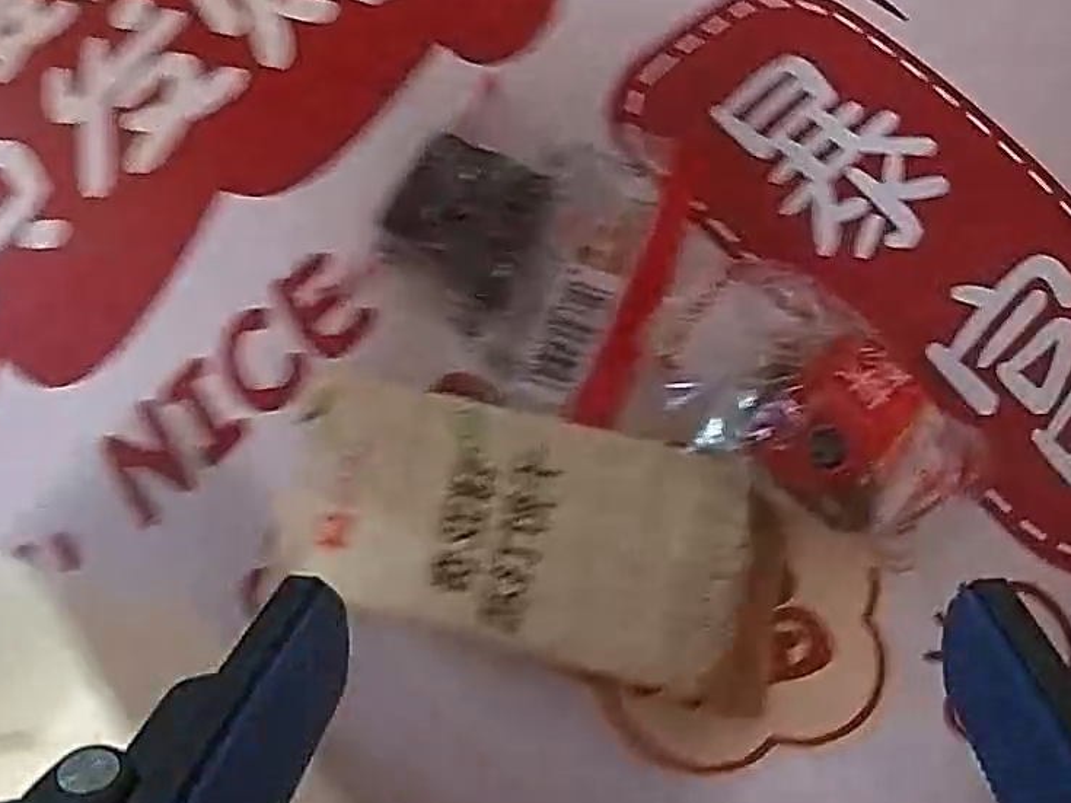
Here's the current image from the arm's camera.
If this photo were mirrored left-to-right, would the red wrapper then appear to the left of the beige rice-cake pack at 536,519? yes
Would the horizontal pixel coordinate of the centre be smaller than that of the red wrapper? yes
